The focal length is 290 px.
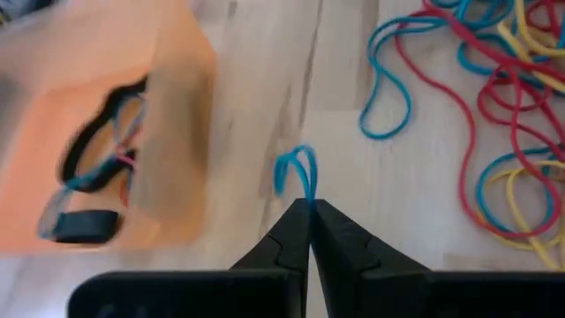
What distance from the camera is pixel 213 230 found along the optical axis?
7.50 inches

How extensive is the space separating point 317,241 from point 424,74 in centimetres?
14.0

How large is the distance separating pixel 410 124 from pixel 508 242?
77 millimetres

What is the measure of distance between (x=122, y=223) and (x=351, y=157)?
0.566 feet

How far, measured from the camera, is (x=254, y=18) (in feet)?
0.787

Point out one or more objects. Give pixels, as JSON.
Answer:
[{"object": "blue band", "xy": [311, 177]}]

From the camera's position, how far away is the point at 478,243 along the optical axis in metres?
0.141

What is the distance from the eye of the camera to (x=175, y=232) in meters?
0.168

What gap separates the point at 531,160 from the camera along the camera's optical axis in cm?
14.4

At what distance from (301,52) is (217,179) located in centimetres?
11.2

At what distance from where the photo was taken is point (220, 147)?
210 mm

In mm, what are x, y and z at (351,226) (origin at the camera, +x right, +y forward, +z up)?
(19, 80, -18)

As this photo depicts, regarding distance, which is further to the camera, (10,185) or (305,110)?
(10,185)

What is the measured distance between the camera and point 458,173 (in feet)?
0.505

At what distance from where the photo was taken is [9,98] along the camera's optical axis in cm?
29.8

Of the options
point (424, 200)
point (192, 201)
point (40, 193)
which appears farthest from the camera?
point (40, 193)

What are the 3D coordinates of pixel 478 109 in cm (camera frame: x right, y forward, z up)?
(11.0, 16.0, 2.9)

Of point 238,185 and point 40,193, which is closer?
point 238,185
